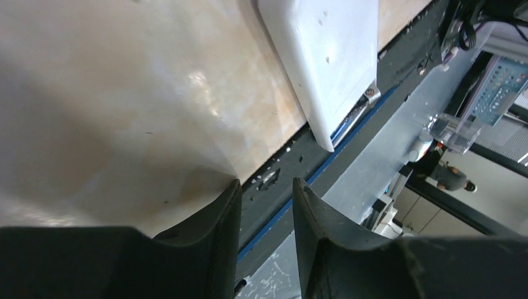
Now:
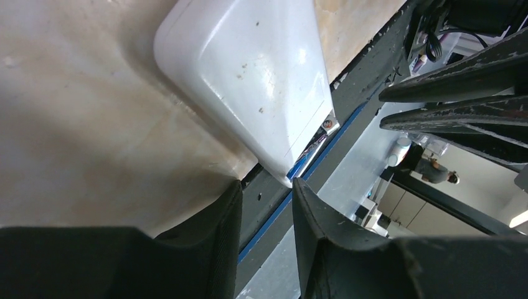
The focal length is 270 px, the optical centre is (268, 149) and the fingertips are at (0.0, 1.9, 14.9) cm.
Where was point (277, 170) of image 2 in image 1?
[324, 127]
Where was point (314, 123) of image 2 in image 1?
[359, 88]
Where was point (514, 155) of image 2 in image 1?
out of view
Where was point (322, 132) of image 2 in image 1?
[364, 100]
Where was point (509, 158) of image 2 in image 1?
out of view
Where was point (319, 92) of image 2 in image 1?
[369, 57]
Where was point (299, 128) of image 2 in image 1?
[348, 89]
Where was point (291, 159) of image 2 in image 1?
[335, 120]
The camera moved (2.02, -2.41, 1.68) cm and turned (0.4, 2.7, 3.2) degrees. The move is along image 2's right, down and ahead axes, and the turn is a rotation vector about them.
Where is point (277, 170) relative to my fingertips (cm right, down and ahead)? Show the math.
Match in image 1: (324, 127)
Lens distortion: small
With the camera's turn undone = (324, 127) rotated by (-0.4, -2.7, -3.2) degrees = (310, 126)
Parallax in y = 126 - 170 = -44 px
Pixels from centre = 126 - 149 = -23 px
Depth = (focal length * move down - pixels from centre * move ahead) / parallax = (270 * (-2.41) - (-23) * 1.68) / (-44) = (-650.7 - (-38.64)) / (-44) = -612.06 / (-44) = 13.9 cm
Right of the camera = (x - centre x) * depth / focal length = (277 - 268) * 13.9 / 270 = 0.5 cm
Down from the camera = (y - centre y) * depth / focal length = (170 - 149) * 13.9 / 270 = 1.1 cm
Offset = (right, down, depth) - fingertips = (0.5, 1.1, 13.9) - (0.0, 1.9, 14.9) = (0.5, -0.8, -1.0) cm
Would the fingertips close on that exact spot? maybe
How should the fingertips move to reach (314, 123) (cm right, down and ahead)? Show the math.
Match in image 1: (359, 88)
Lens distortion: small
With the camera's turn undone = (359, 88) rotated by (-0.4, -2.7, -3.2) degrees = (342, 86)
Parallax in y = 86 - 123 = -37 px
Pixels from centre = 86 - 149 = -63 px
Depth = (focal length * move down - pixels from centre * move ahead) / parallax = (270 * (-2.41) - (-63) * 1.68) / (-37) = (-650.7 - (-105.84)) / (-37) = -544.86 / (-37) = 14.7 cm
Right of the camera = (x - centre x) * depth / focal length = (314 - 268) * 14.7 / 270 = 2.5 cm
Down from the camera = (y - centre y) * depth / focal length = (123 - 149) * 14.7 / 270 = -1.4 cm
Offset = (right, down, depth) - fingertips = (2.5, -1.4, 14.7) - (0.0, 1.9, 14.9) = (2.5, -3.3, -0.2) cm
Would the fingertips close on that exact spot? no
